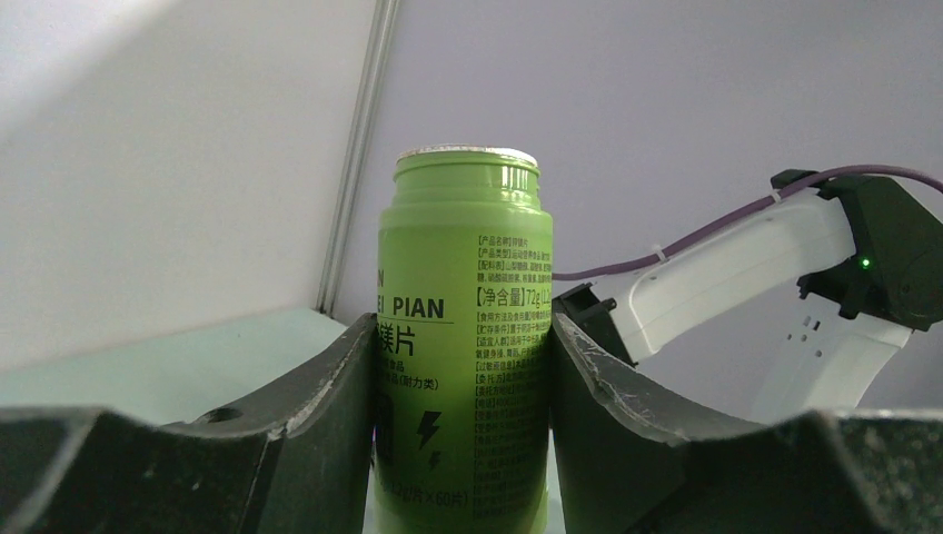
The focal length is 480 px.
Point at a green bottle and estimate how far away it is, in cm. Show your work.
Position in the image: (466, 227)
Edge pixels: (378, 338), (544, 342)
Apparent span = sqrt((544 - 378)^2 + (342 - 338)^2) = 166 px
Physical span: about 4.3 cm
Distance from the camera = focal length * physical span / apparent span = 480 * 4.3 / 166 = 12.4 cm
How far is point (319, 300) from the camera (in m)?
1.024
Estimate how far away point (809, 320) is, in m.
0.394
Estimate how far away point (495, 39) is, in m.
0.822
